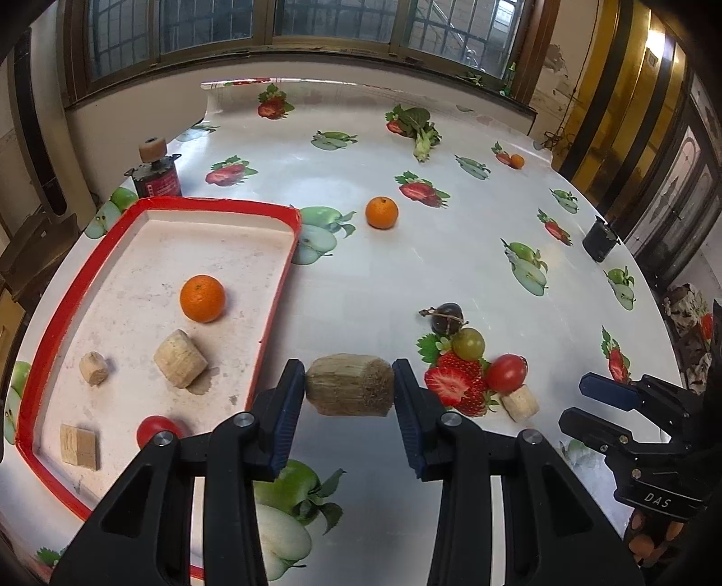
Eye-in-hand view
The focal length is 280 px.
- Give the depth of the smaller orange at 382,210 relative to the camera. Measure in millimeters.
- Approximately 275 mm.
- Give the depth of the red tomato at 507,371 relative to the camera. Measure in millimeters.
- Approximately 181 mm.
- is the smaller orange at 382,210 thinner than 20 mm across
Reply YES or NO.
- NO
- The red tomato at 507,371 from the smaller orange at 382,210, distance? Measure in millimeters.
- Roughly 193 mm.
